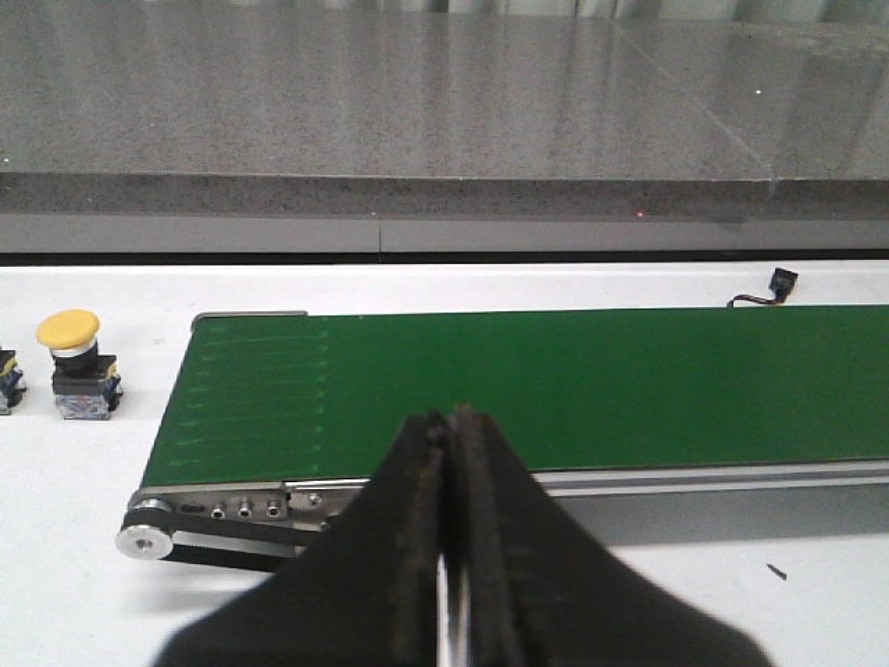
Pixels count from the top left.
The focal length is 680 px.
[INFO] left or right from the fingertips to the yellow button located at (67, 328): left
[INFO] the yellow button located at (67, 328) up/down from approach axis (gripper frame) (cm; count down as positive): 10.4
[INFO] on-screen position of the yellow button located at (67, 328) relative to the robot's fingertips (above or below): above
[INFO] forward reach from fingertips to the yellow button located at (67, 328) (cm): 33.3
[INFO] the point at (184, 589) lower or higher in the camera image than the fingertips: lower
